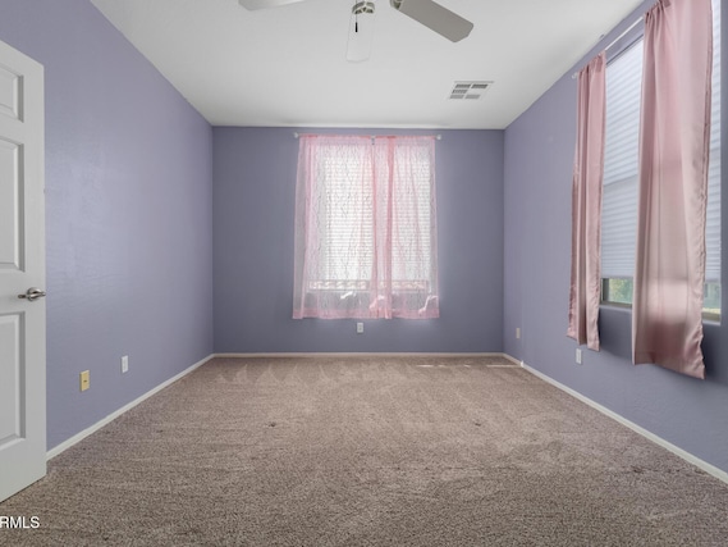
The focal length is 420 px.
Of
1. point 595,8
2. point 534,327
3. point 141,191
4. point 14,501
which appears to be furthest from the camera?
point 534,327

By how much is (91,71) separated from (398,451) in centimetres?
286

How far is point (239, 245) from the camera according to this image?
15.4 ft

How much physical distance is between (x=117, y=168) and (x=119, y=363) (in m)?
1.32

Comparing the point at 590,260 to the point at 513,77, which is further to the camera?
the point at 513,77

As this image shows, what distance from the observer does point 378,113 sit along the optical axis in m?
4.26

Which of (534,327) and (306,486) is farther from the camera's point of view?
(534,327)

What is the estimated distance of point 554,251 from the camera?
3638 millimetres

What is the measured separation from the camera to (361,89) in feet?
12.1

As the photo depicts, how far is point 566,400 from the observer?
3.16 m

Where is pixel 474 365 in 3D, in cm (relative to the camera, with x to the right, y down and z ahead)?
(113, 95, 430)

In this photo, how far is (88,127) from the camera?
2.47 m

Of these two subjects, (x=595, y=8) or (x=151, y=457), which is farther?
(x=595, y=8)

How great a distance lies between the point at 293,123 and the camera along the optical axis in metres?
4.58

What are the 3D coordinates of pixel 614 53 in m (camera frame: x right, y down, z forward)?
(1.65, -1.45, 2.77)

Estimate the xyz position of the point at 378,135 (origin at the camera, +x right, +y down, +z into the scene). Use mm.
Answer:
(155, -1551, 4667)

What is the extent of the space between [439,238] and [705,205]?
2882mm

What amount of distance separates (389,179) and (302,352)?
2.17m

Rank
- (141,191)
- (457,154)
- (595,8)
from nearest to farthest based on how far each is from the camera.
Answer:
1. (595,8)
2. (141,191)
3. (457,154)

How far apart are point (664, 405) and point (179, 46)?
12.7 ft

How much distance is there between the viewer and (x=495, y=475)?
198 cm

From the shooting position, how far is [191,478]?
194 cm

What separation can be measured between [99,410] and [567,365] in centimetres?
341
